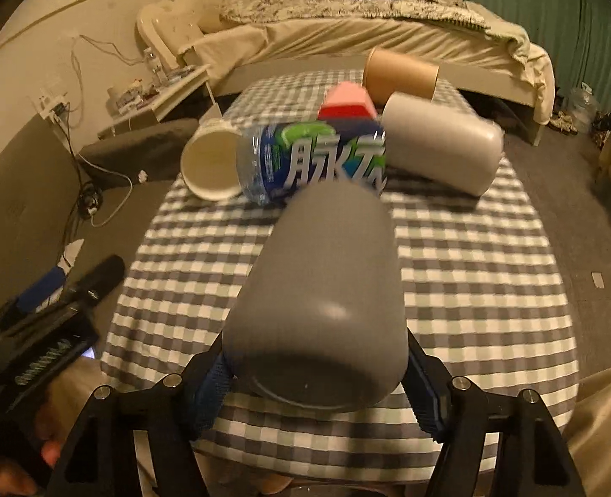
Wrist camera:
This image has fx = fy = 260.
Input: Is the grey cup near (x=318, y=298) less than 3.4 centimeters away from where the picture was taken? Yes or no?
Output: no
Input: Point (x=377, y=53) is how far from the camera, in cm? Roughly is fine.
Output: 25 centimeters
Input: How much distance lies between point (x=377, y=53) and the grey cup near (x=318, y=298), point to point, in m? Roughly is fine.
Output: 0.32 meters
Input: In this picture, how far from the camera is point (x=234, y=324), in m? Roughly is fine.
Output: 0.09 meters
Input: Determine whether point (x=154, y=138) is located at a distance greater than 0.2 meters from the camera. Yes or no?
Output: yes
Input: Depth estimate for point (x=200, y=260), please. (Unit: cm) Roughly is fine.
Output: 20 centimeters
